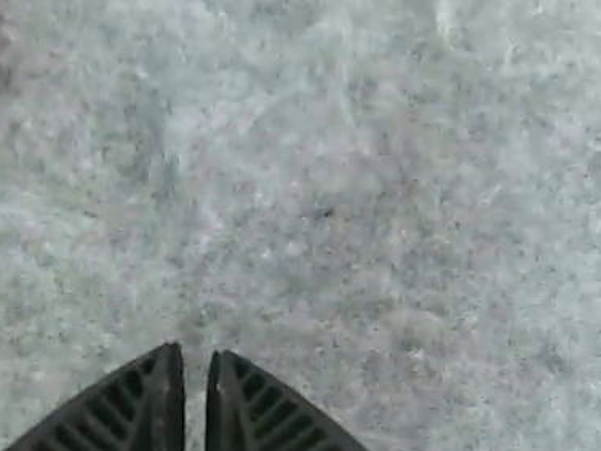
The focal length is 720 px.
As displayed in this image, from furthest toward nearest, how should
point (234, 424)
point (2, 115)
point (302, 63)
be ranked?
1. point (302, 63)
2. point (2, 115)
3. point (234, 424)

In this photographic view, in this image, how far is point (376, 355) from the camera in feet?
0.517

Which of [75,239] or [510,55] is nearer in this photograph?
[75,239]

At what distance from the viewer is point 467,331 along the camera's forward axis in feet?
0.545

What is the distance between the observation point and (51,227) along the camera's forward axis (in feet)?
0.451

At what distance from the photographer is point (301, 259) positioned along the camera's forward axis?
15.4 centimetres

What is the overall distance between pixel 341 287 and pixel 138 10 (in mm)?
72

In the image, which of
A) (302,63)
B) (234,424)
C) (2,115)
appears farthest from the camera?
(302,63)

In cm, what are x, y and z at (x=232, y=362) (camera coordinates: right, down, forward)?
(-1.2, 2.3, 12.2)

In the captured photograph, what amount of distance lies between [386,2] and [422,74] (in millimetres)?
18

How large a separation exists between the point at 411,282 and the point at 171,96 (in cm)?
6.6

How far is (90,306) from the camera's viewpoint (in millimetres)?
138

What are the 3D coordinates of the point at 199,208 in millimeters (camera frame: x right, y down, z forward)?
(-21, -4, 148)

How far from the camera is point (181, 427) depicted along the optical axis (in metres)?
0.119

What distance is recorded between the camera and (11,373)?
13.1 centimetres

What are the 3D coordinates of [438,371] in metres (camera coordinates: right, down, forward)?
(0.031, 0.033, 0.162)

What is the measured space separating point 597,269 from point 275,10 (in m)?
0.098

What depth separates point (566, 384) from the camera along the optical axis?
17.3 cm

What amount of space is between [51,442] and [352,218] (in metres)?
0.084

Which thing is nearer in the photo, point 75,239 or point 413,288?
point 75,239

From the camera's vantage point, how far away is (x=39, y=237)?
137mm

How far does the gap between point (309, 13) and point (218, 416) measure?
93 millimetres

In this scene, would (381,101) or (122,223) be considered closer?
(122,223)
